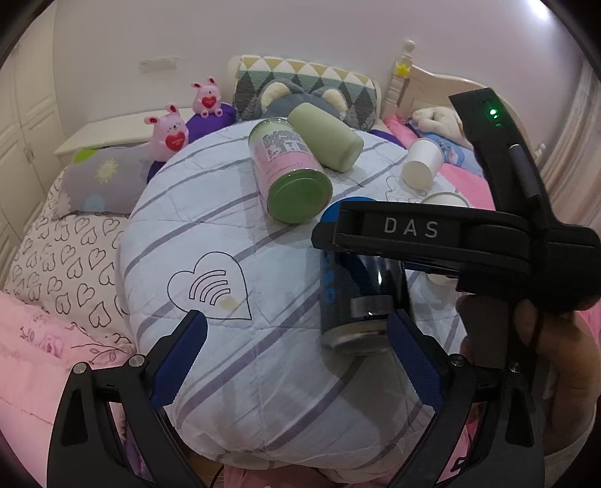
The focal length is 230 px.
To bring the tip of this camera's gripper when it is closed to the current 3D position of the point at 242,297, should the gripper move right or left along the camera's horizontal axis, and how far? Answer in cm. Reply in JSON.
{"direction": "left", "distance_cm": 4.1}

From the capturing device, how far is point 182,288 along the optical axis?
0.165 m

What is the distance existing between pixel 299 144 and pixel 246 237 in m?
0.108

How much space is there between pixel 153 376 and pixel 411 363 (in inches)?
3.96

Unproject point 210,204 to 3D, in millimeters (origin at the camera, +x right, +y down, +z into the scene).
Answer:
(-89, -45, 230)

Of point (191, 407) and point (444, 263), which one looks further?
point (191, 407)

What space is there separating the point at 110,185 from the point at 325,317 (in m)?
0.949

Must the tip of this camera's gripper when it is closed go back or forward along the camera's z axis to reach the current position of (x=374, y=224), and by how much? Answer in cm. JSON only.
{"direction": "back", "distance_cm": 3.9}

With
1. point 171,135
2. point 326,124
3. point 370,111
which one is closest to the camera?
point 326,124

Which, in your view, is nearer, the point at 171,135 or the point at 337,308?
the point at 337,308

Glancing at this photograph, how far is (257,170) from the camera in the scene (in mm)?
229

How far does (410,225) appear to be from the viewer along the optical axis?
8.0 centimetres

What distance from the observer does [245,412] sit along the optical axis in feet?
0.387

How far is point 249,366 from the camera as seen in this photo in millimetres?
139

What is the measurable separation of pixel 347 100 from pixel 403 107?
425 mm

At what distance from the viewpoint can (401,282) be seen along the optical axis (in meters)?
0.136

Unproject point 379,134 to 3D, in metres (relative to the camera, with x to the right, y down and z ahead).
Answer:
(0.374, -0.504, 0.899)

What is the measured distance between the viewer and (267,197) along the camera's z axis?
20.1 centimetres

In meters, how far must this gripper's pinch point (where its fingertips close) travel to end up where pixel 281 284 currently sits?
0.057

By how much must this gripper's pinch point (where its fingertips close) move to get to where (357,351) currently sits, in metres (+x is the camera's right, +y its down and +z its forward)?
(0.041, 0.033, 0.005)

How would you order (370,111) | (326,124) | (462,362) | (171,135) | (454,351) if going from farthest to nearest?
(370,111)
(171,135)
(326,124)
(454,351)
(462,362)

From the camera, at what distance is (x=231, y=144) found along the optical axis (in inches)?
12.64

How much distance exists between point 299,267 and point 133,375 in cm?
15.8

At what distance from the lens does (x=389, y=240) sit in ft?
0.275

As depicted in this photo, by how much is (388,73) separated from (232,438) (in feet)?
4.678

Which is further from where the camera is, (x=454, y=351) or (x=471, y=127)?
(x=454, y=351)

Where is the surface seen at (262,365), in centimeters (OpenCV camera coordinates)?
(-2.2, 8.0, 14.1)
